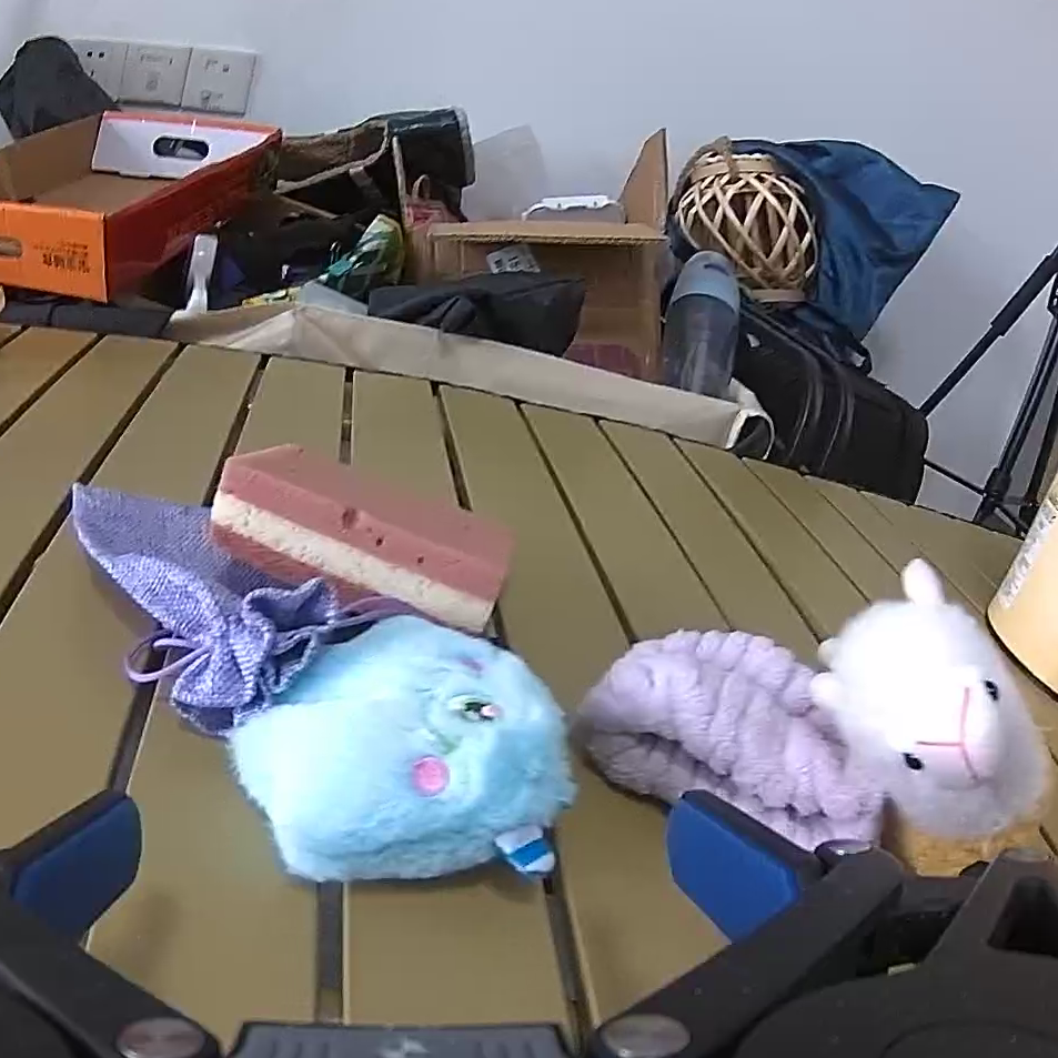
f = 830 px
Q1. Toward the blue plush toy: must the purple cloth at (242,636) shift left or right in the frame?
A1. right

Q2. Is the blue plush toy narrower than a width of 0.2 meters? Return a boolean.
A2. true

